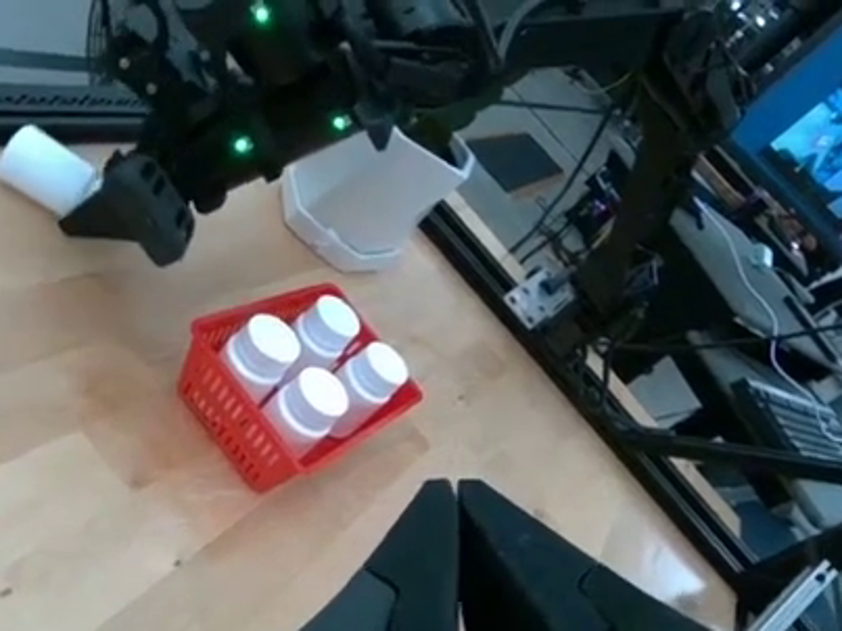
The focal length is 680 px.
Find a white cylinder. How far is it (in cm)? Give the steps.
Pixel: (53, 176)
Endpoints: (31, 198), (64, 147)
Apparent span = √((64 − 31)² + (198 − 147)²) = 61 px
Real span ≈ 4.1 cm
Distance from the camera = focal length × real span / apparent span = 680 × 4.1 / 61 = 45.7 cm
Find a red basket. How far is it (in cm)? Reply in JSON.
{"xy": [220, 404], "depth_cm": 40.7}
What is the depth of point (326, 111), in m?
0.39
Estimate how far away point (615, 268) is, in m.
0.72
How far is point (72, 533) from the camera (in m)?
0.34
